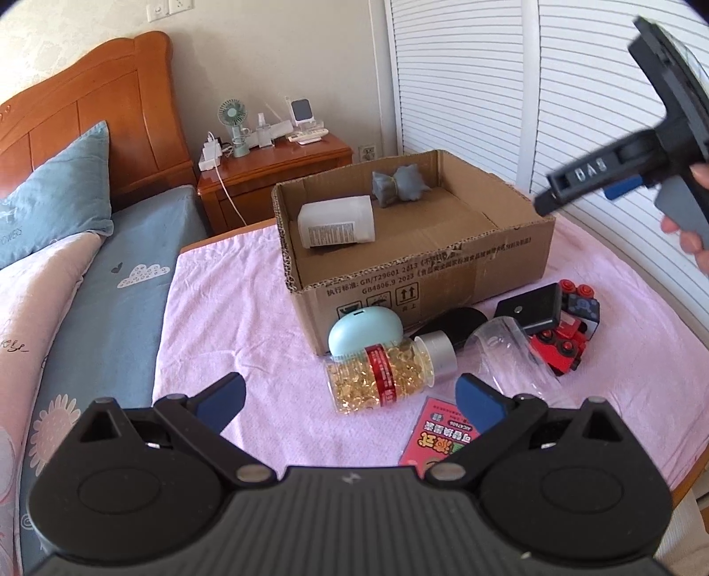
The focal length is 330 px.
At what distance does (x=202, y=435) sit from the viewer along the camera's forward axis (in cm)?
7.1

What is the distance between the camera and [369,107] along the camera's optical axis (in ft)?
4.04

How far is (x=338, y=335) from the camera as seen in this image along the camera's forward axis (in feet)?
0.81

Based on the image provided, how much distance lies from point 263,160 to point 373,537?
103.3cm

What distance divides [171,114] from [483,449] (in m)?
1.16

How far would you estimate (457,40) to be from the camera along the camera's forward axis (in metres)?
0.69

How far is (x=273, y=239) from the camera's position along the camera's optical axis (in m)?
0.44

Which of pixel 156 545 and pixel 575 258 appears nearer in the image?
pixel 156 545

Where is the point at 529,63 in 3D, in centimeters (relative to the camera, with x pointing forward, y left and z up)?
(48.9, -38.3, 50.0)

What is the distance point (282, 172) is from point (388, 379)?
835mm

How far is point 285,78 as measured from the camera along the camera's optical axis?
1.05 metres

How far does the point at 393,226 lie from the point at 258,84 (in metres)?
1.04

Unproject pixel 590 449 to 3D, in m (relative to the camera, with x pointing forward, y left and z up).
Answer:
(0.056, -0.057, -0.035)

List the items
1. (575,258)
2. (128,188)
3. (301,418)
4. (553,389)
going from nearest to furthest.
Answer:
(553,389)
(301,418)
(575,258)
(128,188)

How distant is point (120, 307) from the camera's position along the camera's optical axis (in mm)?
518

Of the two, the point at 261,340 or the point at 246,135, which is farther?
the point at 246,135

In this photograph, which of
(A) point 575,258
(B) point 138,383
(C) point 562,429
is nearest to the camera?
(C) point 562,429

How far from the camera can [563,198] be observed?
171mm

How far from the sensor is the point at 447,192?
0.46 m

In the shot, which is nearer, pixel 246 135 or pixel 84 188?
pixel 84 188

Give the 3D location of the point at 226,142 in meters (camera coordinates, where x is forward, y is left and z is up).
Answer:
(1.077, 0.460, 0.585)

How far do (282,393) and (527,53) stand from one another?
2.531 feet

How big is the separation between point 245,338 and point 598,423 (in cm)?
29.6
